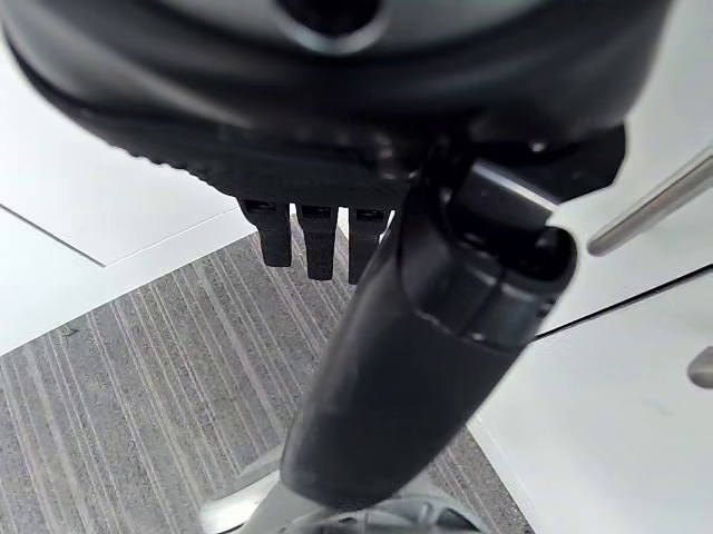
Length of the straight line joining the point at [199, 395] and the point at [685, 134], in centimetres? A rough figure will do. Answer in JSON. Answer: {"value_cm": 66}
Identify whichever of the point at [685, 134] and the point at [199, 395] lies farther from the camera. Answer in JSON. Answer: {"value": "point at [199, 395]"}
How far would I have to move to get from the point at [182, 302] to the point at [28, 174] in a straight line, in centimetres? A rough figure will do. Answer in JSON. Answer: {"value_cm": 31}
What is the distance between the camera and the point at [373, 205], in centimetres? A rough figure will do. Answer in JSON. Answer: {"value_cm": 7}
In this picture, how far from the camera is the point at [28, 174], in centimetres? A rough figure will do. Answer in JSON. Answer: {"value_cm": 37}
Is the point at [684, 139] nearer than 5.3 centimetres to the camera or not? Answer in JSON. Answer: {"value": false}
